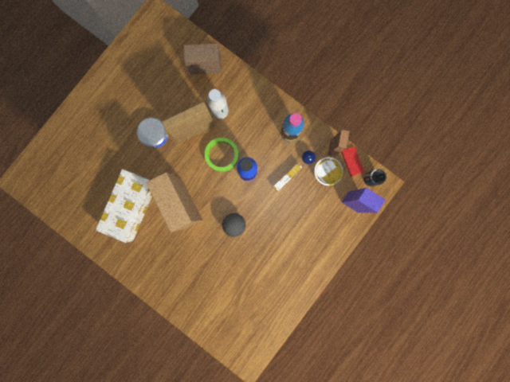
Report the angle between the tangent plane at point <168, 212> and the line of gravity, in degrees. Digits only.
90
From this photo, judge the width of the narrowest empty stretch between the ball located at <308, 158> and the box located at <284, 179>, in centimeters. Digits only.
1.5
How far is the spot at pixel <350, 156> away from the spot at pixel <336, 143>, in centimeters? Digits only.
11.8
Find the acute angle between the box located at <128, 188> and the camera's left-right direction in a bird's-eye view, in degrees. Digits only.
68
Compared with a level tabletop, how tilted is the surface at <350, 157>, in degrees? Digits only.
1
